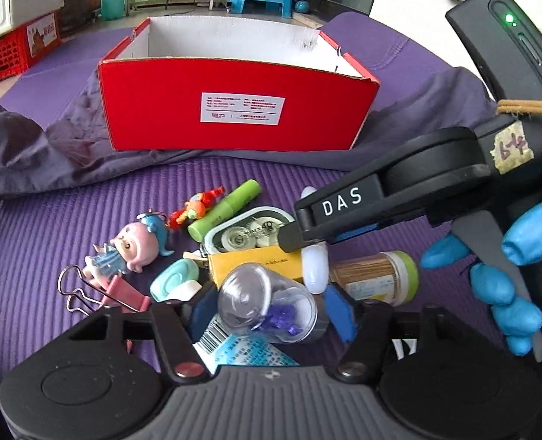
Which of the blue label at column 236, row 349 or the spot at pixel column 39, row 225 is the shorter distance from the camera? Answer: blue label at column 236, row 349
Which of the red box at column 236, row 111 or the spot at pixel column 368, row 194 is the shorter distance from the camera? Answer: spot at pixel column 368, row 194
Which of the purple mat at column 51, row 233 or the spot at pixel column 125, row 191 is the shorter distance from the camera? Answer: purple mat at column 51, row 233
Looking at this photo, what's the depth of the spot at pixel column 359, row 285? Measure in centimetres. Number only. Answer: 17.5
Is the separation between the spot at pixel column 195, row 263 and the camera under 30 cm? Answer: Yes
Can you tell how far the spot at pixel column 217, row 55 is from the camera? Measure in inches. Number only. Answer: 15.0
